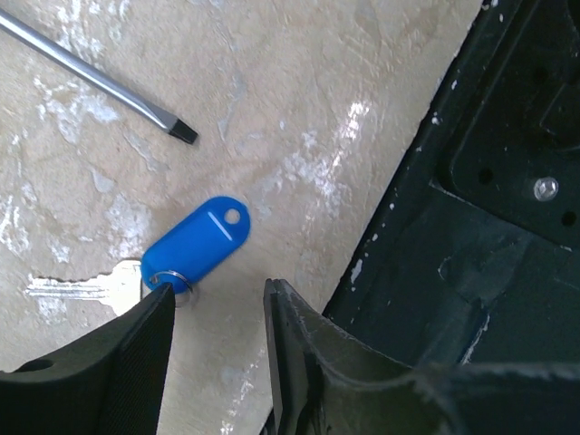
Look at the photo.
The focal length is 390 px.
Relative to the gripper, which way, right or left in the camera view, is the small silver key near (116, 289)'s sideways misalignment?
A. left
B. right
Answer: A.
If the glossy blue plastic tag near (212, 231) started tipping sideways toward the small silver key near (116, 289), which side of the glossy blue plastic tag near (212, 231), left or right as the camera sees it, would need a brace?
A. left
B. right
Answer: A.
